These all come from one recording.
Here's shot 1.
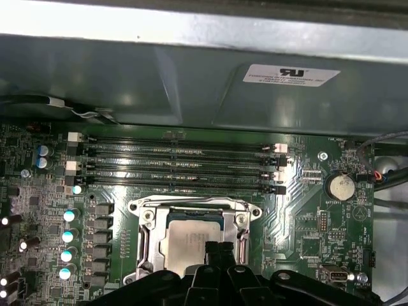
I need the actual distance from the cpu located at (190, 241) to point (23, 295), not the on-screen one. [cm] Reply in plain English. The distance is about 12 cm.
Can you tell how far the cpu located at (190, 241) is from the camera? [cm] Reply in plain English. It's 19 cm away.
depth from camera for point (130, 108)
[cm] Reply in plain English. Estimated at 16 cm.
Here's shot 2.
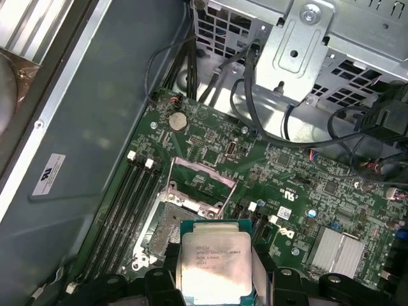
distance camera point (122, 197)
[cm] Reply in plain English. Close to 27 cm.
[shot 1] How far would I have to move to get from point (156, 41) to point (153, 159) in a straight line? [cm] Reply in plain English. The distance is about 15 cm.
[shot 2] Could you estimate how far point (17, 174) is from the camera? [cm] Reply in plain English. It's about 13 cm away.
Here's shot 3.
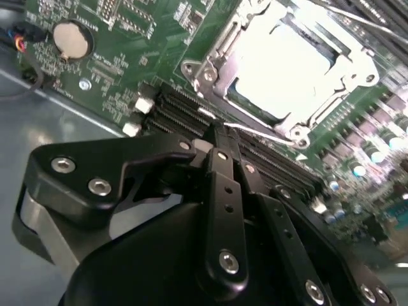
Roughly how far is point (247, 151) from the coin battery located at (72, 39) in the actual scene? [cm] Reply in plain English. ~13 cm
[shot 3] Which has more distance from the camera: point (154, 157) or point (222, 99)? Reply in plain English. The more distant is point (222, 99).
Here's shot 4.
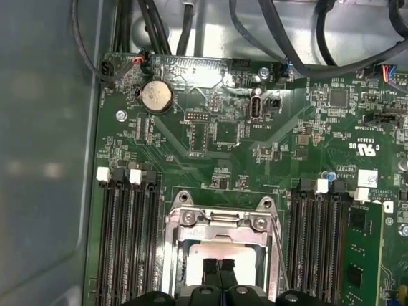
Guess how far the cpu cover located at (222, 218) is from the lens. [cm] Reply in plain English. That's 18 cm.
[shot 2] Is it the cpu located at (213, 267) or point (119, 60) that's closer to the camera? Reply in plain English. Closer: the cpu located at (213, 267)
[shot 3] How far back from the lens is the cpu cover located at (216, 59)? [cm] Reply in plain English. Roughly 15 cm.
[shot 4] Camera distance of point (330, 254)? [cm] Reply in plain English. 18 cm from the camera.
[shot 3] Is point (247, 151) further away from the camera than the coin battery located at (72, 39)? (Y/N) Y
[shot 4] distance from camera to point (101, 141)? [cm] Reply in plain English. Estimated at 19 cm.
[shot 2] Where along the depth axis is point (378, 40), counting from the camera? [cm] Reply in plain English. Roughly 20 cm from the viewpoint.
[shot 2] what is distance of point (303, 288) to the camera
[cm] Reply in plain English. Roughly 11 cm.
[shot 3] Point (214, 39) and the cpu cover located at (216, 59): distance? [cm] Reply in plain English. Approximately 1 cm.
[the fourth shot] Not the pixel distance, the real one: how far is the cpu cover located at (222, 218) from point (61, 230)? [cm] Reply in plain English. Roughly 10 cm.
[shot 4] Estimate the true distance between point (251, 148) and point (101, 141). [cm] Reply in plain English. My estimate is 10 cm.
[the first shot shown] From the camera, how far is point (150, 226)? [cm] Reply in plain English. Depth: 19 cm.
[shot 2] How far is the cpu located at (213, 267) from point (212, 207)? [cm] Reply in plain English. They're about 11 cm apart.
